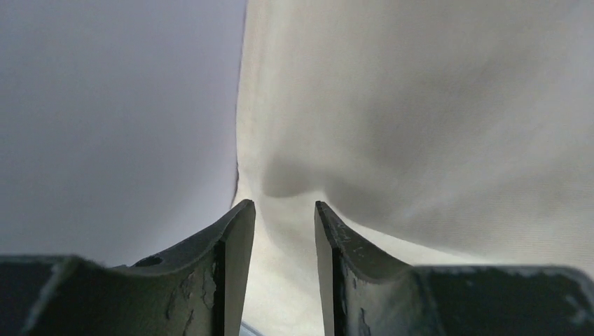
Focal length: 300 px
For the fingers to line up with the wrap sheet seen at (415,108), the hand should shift 5.4 cm right.
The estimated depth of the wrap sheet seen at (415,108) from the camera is 12.0 cm.
